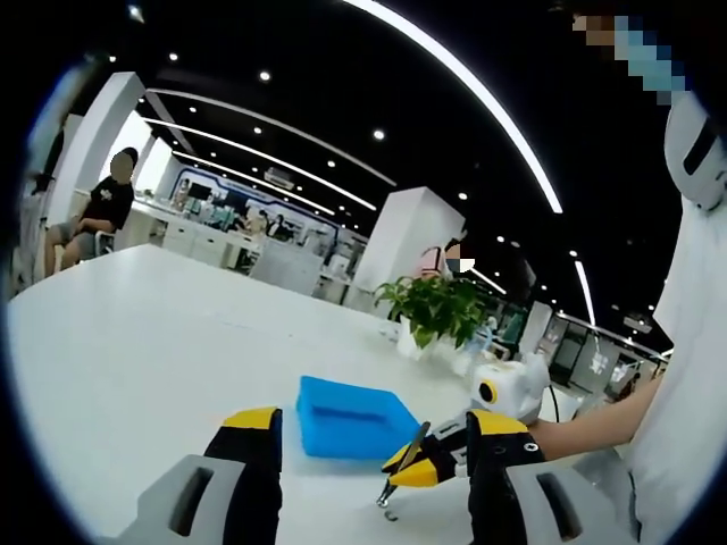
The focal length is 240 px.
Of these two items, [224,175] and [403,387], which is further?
[224,175]

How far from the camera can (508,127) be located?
136.3 centimetres

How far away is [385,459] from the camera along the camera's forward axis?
288 millimetres

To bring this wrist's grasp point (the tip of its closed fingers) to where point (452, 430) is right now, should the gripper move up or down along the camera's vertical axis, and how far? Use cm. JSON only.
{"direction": "down", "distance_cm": 10.0}

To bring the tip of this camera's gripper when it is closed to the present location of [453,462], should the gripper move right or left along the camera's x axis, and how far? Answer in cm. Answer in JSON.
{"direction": "right", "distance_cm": 7.3}

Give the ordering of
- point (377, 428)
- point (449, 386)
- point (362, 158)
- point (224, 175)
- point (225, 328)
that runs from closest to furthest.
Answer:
point (377, 428)
point (225, 328)
point (449, 386)
point (362, 158)
point (224, 175)

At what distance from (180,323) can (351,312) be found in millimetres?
909

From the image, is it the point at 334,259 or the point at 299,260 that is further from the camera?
the point at 334,259

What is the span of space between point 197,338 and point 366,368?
1.370 ft

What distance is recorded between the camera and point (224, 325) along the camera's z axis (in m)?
0.477

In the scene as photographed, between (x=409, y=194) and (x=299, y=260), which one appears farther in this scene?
(x=409, y=194)

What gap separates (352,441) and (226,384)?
0.691 feet

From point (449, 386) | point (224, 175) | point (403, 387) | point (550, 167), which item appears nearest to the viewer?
point (403, 387)

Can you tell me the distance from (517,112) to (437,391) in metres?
2.177

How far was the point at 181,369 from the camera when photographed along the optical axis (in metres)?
0.261

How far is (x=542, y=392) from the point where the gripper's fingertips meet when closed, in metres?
0.195

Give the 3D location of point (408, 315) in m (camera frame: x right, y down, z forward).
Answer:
(0.106, 0.068, 0.816)

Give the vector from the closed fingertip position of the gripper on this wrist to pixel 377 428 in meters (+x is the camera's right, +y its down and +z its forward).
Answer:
(-0.003, 0.165, 0.243)

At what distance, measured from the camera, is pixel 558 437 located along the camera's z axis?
182 millimetres

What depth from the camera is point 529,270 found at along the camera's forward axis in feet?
5.595

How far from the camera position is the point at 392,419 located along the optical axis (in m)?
0.372

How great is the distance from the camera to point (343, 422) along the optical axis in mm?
341

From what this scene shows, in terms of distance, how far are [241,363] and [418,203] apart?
3.271 metres

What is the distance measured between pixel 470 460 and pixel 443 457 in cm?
15.0

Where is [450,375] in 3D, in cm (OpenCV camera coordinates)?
(26.8, 29.3, 81.8)

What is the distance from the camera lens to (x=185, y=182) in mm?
3613

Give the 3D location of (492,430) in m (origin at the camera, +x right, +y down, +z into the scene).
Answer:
(0.050, 0.059, 0.084)
